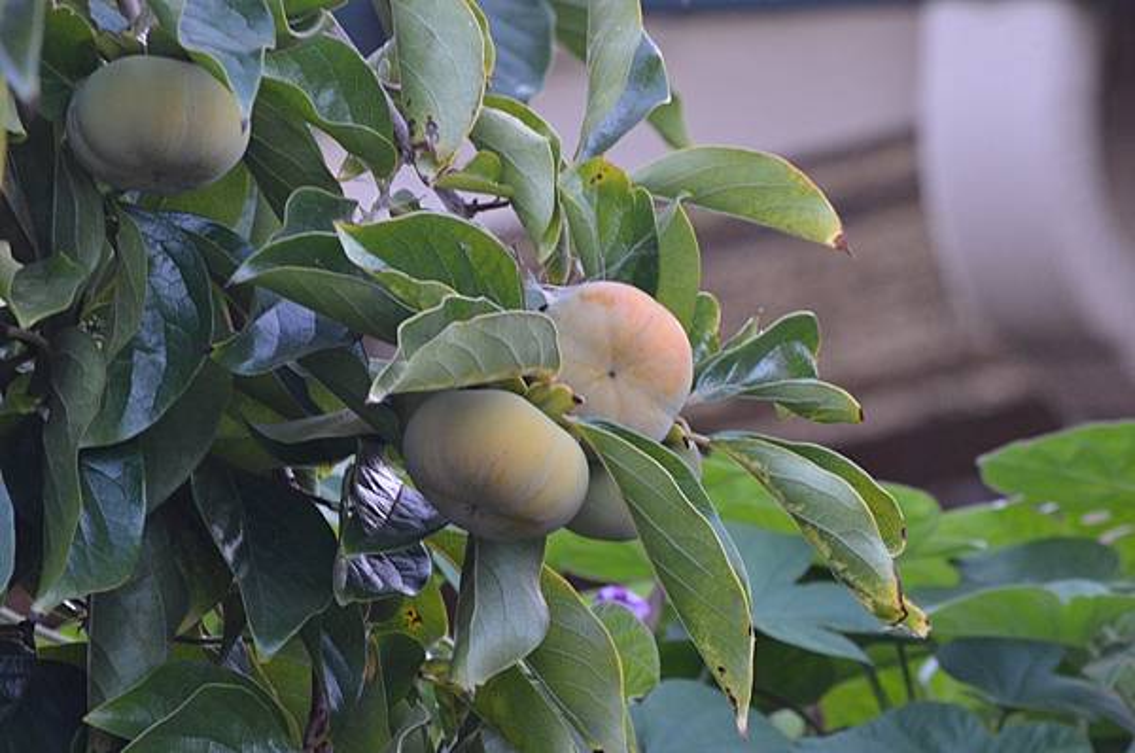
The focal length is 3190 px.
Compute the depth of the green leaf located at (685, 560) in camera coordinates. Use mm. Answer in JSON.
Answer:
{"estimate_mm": 1217}
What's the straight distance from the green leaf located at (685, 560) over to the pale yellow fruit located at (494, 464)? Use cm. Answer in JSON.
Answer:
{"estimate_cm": 9}
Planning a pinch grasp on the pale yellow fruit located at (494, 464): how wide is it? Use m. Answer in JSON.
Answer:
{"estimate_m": 0.07}
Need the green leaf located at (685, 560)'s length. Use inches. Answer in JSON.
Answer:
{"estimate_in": 5}
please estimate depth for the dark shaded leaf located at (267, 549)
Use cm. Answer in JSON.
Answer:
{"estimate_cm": 127}
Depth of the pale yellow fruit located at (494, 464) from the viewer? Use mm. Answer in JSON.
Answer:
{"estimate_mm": 1178}
